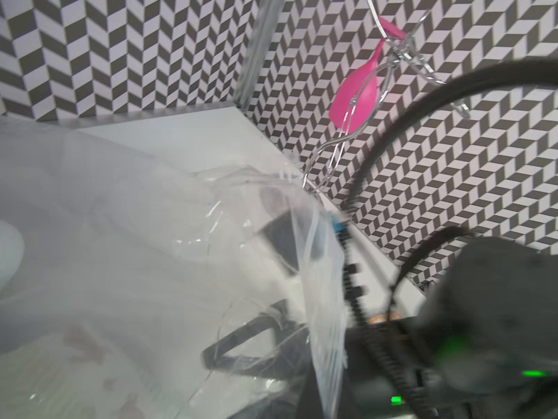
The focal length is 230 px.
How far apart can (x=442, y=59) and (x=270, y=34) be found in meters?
0.383

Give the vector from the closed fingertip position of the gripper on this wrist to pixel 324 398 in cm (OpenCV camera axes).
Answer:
(0.0, -0.5, -3.0)

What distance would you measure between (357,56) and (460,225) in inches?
17.44

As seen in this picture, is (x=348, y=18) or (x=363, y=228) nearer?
(x=348, y=18)

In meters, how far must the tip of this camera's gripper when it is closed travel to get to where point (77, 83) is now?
0.495

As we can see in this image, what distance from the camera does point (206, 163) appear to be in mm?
507

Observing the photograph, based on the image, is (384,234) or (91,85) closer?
(91,85)

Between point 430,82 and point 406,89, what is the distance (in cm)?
4.6

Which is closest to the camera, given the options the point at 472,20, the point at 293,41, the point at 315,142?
the point at 472,20

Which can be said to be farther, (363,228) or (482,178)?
(363,228)

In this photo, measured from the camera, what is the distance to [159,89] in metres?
0.507

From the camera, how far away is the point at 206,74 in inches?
22.38

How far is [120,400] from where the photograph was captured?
249mm

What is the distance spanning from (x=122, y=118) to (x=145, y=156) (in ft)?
0.319

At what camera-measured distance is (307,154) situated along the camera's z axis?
0.668 m

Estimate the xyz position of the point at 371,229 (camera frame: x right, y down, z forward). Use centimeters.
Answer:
(27.9, 5.8, 66.3)

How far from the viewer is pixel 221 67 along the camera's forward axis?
58.6cm

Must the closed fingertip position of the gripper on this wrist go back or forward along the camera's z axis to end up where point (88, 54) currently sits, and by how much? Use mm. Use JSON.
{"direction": "forward", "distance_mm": 297}

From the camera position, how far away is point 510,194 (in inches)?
17.63

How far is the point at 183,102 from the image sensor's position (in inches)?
22.50

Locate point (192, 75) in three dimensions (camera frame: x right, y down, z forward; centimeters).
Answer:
(-18.1, -26.8, 54.4)

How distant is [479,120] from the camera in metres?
0.433

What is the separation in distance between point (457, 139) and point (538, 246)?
298 mm

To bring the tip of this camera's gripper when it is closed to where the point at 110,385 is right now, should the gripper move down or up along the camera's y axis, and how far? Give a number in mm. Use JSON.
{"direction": "down", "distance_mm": 112}

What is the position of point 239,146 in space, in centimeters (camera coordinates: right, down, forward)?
(-8.8, -13.9, 57.8)

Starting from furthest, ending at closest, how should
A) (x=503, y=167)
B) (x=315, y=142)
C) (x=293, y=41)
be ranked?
(x=315, y=142)
(x=293, y=41)
(x=503, y=167)

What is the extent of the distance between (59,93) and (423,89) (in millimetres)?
627
